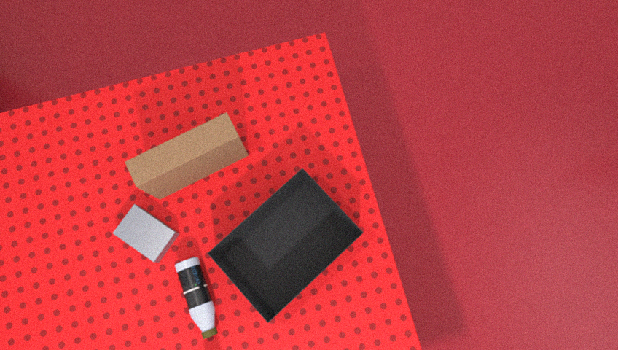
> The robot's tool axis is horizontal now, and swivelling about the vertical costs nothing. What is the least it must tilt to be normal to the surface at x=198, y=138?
Approx. 90 deg.
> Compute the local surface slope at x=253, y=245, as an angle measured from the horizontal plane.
Approx. 0 deg.
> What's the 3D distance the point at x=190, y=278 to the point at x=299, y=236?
Approx. 230 millimeters.
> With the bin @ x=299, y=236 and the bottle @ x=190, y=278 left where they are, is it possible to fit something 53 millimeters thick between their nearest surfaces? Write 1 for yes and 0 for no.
0
